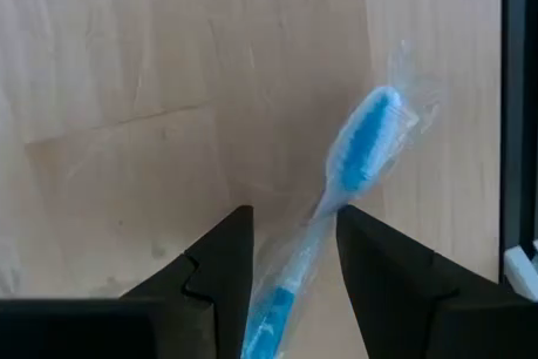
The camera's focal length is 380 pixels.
Should the robot shift its gripper right or left to close the space between the gripper and the black frame rail at (524, 113)?
right
Is the single blue toothbrush at (360, 154) to the left or right of the gripper in the image?
right
Would the fingertips overshoot the black frame rail at (524, 113) if the gripper advanced 0.06 metres?
yes
